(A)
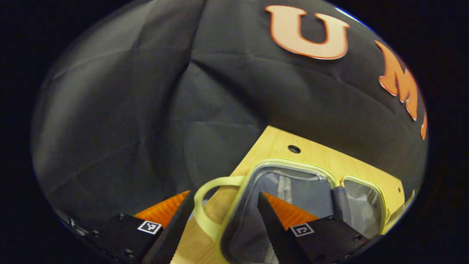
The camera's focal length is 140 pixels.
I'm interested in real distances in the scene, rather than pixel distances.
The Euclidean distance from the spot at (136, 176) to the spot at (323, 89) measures 802 mm.
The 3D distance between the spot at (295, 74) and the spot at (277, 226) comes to 478 mm.
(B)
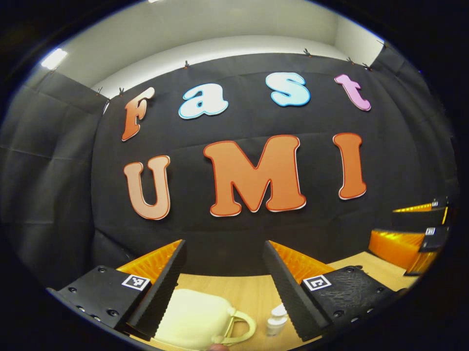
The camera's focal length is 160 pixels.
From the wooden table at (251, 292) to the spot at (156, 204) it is 607 mm.
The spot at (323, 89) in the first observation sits 370 mm from the camera.
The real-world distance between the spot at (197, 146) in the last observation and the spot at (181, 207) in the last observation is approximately 304 mm.
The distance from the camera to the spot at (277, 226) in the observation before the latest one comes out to 70 mm.
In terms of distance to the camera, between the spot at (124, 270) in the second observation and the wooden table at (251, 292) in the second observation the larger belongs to the wooden table at (251, 292) in the second observation.
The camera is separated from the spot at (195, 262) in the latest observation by 603 mm.
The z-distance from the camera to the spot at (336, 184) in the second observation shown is 553 mm.
